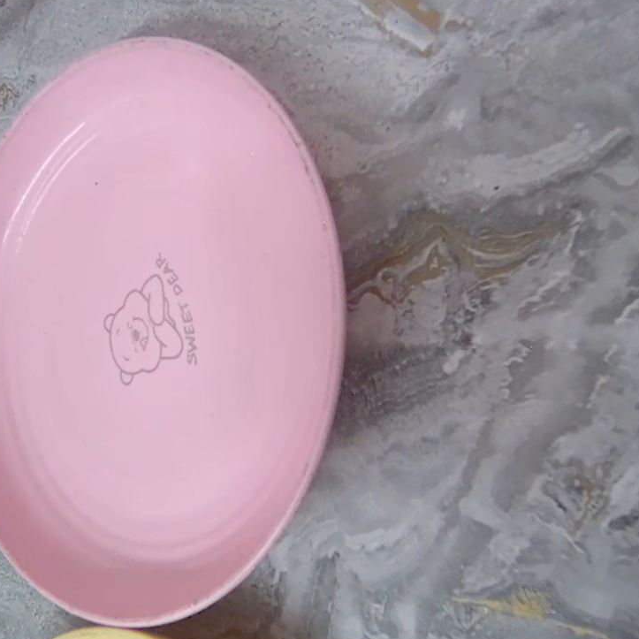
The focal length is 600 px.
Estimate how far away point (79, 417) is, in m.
0.266
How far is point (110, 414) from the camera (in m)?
0.255
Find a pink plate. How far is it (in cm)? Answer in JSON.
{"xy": [147, 283], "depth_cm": 24.7}
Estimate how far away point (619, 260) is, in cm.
15.8
